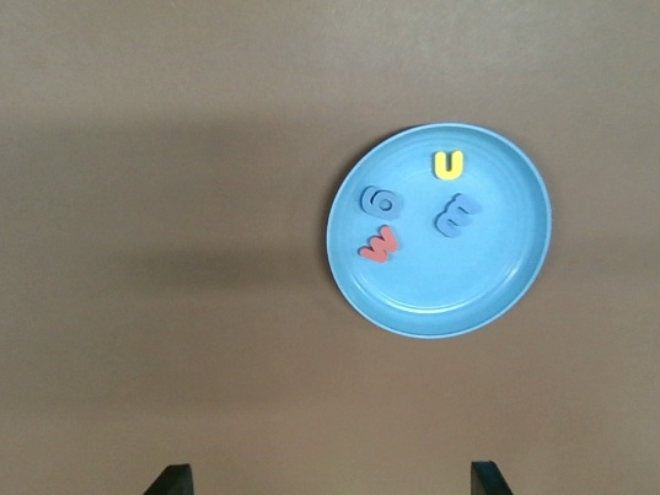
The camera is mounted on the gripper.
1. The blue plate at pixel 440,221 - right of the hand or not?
Yes.
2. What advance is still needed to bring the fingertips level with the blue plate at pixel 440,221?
Something like 26.8 centimetres.
